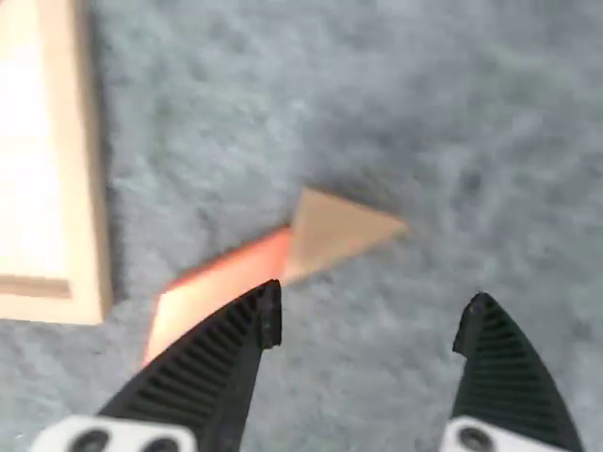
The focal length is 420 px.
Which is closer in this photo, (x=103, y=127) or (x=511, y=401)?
(x=511, y=401)

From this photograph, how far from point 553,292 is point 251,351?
11.2cm

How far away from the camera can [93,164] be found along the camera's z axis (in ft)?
0.432

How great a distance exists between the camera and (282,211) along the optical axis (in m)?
0.141

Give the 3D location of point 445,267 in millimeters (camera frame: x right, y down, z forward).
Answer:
(47, 14, 148)

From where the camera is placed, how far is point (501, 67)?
128 mm

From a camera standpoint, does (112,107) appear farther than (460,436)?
Yes

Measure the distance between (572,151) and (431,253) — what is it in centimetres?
5.4

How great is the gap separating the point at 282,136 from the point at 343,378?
92 millimetres

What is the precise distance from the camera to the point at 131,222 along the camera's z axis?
0.142 meters

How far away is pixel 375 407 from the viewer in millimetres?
165

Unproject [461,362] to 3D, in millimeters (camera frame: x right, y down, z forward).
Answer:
(56, 51, 160)

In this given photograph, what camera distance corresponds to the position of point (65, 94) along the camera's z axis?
0.122 metres

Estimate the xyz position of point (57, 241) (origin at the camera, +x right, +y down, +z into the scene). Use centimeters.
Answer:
(-8.5, 0.5, 14.3)

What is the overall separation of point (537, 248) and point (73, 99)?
0.155 meters

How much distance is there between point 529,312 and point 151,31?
0.156 meters

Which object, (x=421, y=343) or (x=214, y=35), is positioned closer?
(x=214, y=35)

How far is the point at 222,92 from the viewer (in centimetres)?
13.0

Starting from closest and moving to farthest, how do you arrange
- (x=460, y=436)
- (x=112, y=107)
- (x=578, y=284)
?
1. (x=460, y=436)
2. (x=112, y=107)
3. (x=578, y=284)

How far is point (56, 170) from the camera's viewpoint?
0.136 meters

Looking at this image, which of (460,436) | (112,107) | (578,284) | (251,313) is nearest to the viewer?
(460,436)

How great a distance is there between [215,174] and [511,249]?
4.07 inches

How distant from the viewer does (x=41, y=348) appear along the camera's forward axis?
157 mm
